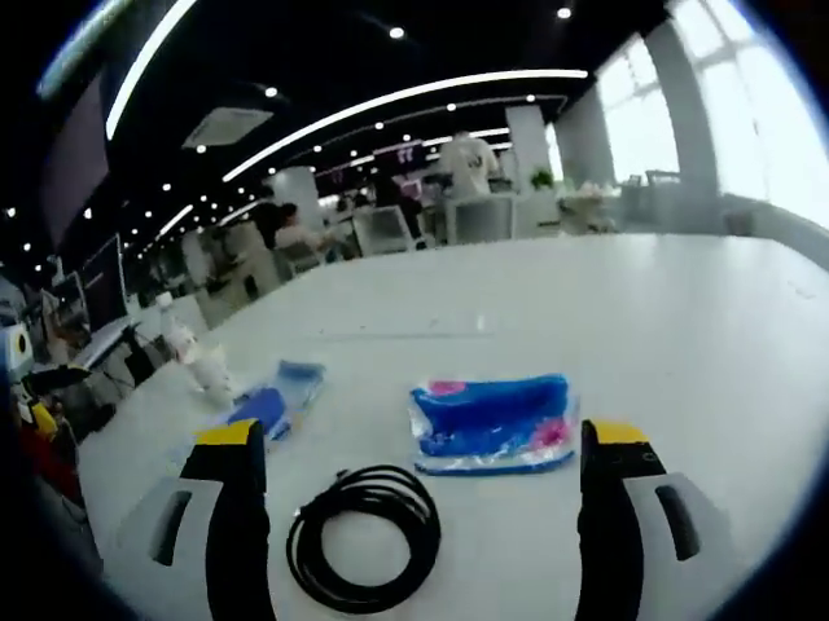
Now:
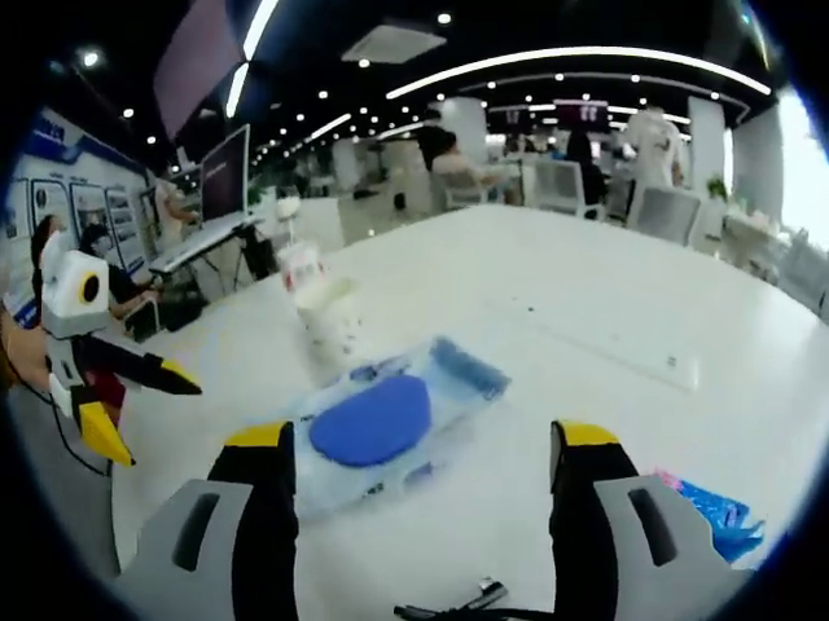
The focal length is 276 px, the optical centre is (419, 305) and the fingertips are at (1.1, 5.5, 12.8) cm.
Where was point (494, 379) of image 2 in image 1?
[315, 370]
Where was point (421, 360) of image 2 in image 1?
[272, 379]
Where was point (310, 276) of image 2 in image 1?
[190, 346]
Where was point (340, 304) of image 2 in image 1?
[213, 353]
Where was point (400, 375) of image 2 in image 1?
[262, 391]
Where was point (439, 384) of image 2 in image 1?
[287, 387]
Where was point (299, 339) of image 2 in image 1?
[194, 397]
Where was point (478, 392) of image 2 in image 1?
[309, 381]
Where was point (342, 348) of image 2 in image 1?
[223, 387]
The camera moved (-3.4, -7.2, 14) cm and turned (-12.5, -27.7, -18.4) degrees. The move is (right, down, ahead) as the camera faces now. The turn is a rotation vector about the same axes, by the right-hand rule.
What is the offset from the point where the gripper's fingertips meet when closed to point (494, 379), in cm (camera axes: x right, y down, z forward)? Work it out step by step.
Same point in image 1: (315, 370)
Lens distortion: small
With the camera's turn undone = (315, 370) rotated by (12.5, 27.7, 18.4) degrees = (448, 294)
Disparity in y = 294 - 379 = -85 px
Pixels from centre = 294 - 305 = -11 px
Depth = (focal length × move down - pixels from centre × move ahead) / disparity = (276 × (-7.2) - (-11) × 14) / (-85) = (-1987.2 - (-154)) / (-85) = -1833.2 / (-85) = 21.6 cm
Right of the camera ≈ 6.1 cm
Down from the camera ≈ 6.1 cm
From the fingertips = (right, down, depth) - fingertips = (6.1, 6.1, 21.6) - (1.1, 5.5, 12.8) = (5.0, 0.6, 8.8) cm
Would closing now pinch that exact spot? no
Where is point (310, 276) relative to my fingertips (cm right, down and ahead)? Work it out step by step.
Same point in image 1: (190, 346)
Lens distortion: too large to triangulate
Depth ≈ 31.2 cm
Right of the camera ≈ -13.2 cm
Down from the camera ≈ -3.5 cm
From the fingertips = (right, down, depth) - fingertips = (-13.2, -3.5, 31.2) - (1.1, 5.5, 12.8) = (-14.3, -9.0, 18.4) cm
Would closing now pinch that exact spot? no
